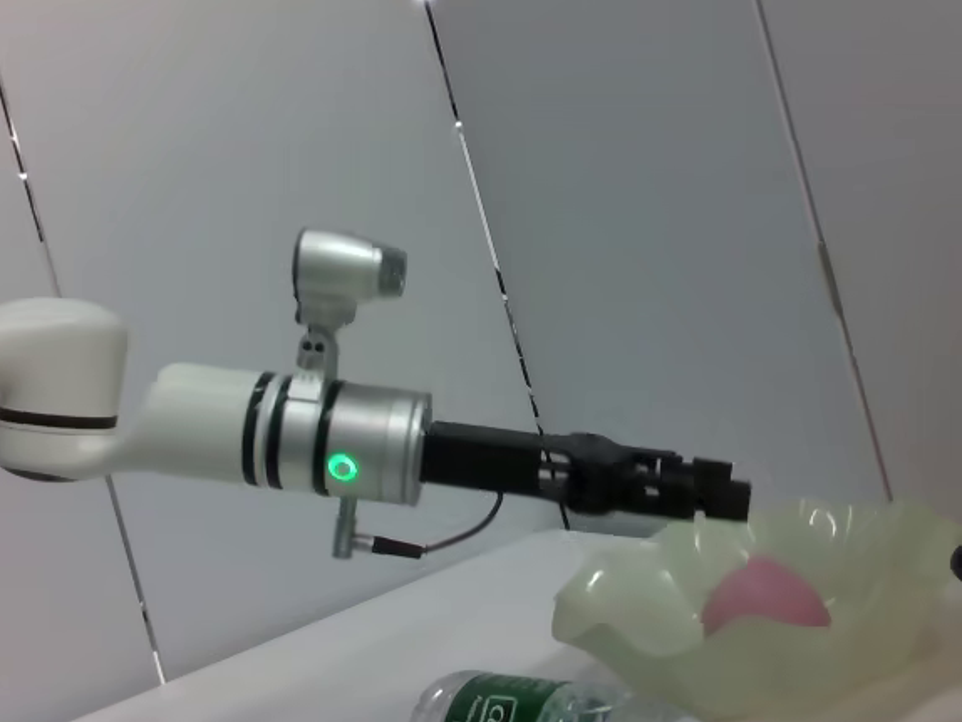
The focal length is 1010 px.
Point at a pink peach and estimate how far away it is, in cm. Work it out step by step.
Location: (765, 598)
Opposite edges: (709, 597), (813, 589)
Size in pixels = √((813 − 709)² + (597 − 589)²) = 104 px
True size ≈ 5.2 cm
Distance = focal length × true size / size in pixels = 1010 × 5.2 / 104 = 50.5 cm
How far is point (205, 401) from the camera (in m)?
0.49
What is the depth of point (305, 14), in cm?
94.0
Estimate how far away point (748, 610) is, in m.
0.52
